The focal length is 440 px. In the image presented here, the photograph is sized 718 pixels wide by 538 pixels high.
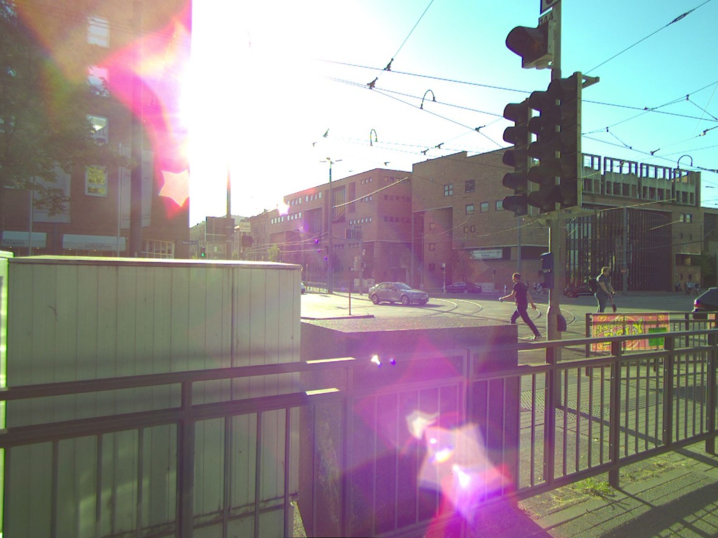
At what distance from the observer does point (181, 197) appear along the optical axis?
26952 millimetres

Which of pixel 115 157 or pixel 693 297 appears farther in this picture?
pixel 693 297

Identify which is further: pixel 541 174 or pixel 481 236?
pixel 481 236

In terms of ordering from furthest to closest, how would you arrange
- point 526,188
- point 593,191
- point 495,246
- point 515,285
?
point 593,191 > point 495,246 > point 515,285 > point 526,188

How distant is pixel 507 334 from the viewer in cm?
1244

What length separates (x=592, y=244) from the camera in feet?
219

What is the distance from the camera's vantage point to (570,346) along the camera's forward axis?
412 inches

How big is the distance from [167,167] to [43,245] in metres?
7.96

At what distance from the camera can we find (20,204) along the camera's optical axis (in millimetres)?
22525

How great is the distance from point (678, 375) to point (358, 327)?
8.02m

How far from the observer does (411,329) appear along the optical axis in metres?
13.0

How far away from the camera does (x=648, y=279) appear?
7024cm

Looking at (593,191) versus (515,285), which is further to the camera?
(593,191)

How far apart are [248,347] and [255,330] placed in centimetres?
295

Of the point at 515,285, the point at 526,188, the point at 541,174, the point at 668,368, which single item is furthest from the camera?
the point at 515,285

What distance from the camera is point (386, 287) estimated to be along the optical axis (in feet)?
95.5

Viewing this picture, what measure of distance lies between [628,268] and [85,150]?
7351 cm

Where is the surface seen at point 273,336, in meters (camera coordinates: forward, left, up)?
(11.30, 2.21, -1.68)

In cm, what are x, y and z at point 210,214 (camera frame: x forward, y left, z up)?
(3176, 1086, 379)

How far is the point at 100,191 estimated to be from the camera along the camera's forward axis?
974 inches

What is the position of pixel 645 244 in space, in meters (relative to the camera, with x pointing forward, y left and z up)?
(57.67, -35.99, 2.97)

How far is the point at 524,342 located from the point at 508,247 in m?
57.0

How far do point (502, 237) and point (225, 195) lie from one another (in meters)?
45.2
